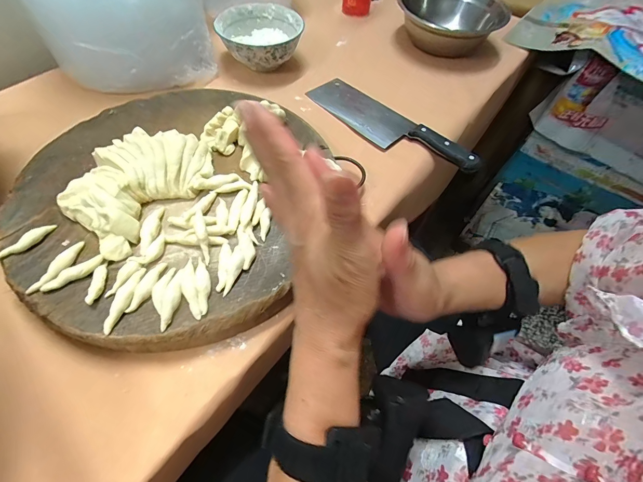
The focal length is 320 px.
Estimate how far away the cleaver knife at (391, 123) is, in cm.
49.0
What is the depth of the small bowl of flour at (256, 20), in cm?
55.6
